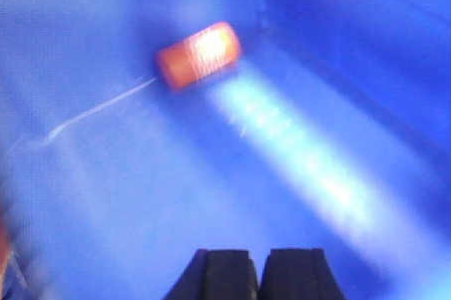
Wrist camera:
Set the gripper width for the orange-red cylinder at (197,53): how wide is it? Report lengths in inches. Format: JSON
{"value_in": 1.9}

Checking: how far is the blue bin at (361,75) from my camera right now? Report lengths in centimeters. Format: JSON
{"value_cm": 49.1}

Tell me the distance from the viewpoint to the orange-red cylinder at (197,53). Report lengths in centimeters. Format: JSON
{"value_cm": 53.2}

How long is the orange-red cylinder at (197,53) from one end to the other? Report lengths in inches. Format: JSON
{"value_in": 3.7}

